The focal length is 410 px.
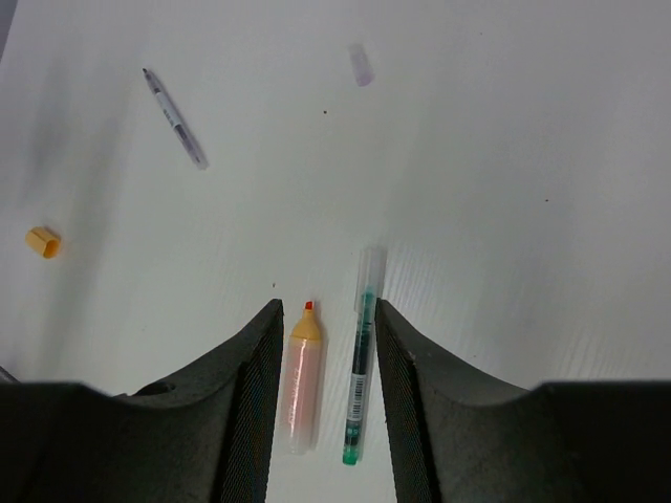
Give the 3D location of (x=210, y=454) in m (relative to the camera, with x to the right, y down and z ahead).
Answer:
(-0.019, 0.030, 0.061)

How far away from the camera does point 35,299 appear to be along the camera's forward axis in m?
0.454

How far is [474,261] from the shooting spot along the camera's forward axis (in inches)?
9.81

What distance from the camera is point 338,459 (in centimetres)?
27.3

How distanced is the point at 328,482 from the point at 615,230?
23.5 centimetres

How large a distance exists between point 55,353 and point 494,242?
0.443 metres

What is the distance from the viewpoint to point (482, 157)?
0.255 m

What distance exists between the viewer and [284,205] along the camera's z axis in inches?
12.47

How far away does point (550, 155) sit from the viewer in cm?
23.7

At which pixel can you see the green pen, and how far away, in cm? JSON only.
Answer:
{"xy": [362, 335], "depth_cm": 27.1}

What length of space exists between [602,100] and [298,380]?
0.827 feet

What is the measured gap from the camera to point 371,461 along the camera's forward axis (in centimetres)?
26.2

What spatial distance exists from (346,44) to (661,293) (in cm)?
25.9

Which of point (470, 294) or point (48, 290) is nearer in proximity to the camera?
point (470, 294)

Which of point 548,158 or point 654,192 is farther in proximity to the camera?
point 548,158

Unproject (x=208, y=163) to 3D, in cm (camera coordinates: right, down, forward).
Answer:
(-11.0, -7.7, 35.8)

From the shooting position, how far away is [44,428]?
3.3cm

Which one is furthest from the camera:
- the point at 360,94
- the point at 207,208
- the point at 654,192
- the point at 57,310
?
the point at 57,310
